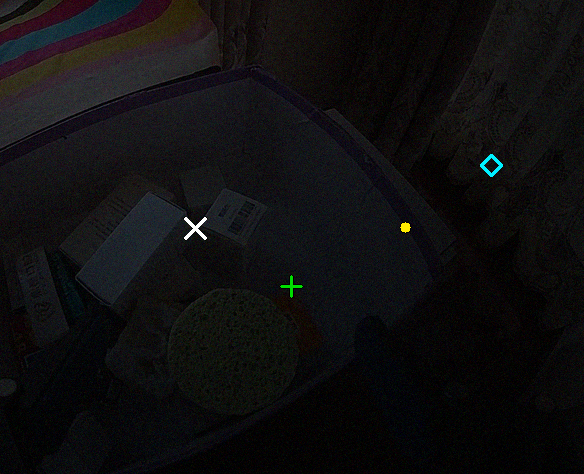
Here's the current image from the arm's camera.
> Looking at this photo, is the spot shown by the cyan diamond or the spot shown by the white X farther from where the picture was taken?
the spot shown by the cyan diamond
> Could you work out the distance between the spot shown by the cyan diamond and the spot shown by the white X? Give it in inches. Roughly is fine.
approx. 34 inches
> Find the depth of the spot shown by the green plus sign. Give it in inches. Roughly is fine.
approx. 12 inches
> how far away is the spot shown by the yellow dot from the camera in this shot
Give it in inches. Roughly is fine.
approx. 9 inches
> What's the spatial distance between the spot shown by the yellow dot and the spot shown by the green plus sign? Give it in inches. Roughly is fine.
approx. 5 inches
